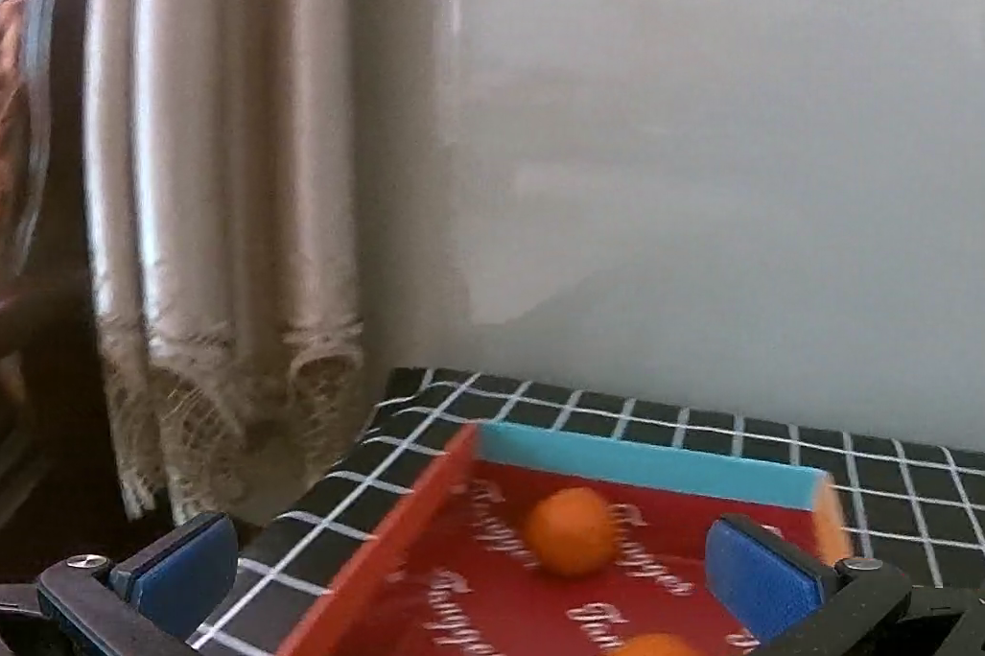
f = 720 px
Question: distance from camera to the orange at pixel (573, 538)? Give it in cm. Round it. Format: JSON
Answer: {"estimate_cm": 30}

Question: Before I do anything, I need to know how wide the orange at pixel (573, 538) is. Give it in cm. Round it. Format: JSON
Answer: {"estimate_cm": 4}

